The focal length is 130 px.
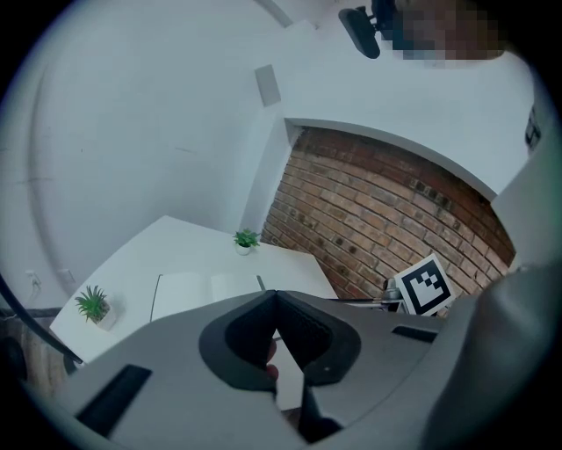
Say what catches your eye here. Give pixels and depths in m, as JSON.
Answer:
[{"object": "notebook", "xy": [206, 286], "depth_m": 0.317}, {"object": "brick wall", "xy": [378, 203], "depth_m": 0.527}]

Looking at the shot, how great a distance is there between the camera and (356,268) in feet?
1.939

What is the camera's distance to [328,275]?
26.68 inches

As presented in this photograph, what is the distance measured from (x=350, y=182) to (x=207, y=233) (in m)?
0.719

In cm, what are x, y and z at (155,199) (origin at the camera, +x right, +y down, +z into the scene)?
(-60.8, -12.5, 51.2)

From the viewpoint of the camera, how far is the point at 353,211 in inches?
23.57

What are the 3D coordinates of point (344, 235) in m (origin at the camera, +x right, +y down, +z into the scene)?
(0.332, 0.060, 0.627)

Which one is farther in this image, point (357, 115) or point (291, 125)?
point (291, 125)

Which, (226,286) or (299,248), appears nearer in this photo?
(226,286)

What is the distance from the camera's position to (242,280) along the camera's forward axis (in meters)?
0.386

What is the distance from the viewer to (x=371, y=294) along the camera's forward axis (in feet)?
1.762

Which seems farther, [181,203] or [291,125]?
[291,125]

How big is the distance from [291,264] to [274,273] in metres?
0.119

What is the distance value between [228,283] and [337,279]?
0.561 m

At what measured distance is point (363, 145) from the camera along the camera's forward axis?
541mm

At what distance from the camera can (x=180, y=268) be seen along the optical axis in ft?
1.078

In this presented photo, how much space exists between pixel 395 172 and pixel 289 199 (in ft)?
1.951

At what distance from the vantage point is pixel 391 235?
49.4 cm
